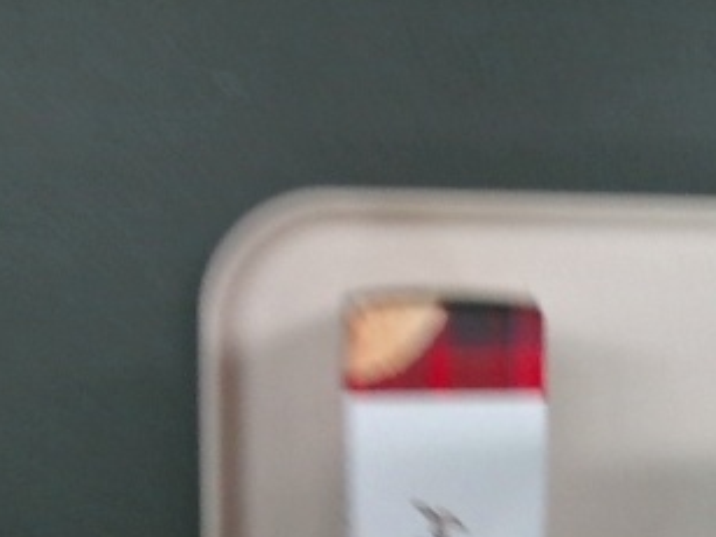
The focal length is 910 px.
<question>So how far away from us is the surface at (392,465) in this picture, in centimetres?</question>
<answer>14.9 centimeters</answer>
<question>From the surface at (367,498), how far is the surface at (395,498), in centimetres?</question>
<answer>0.5 centimeters</answer>
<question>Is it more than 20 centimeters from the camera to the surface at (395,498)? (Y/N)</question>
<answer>N</answer>
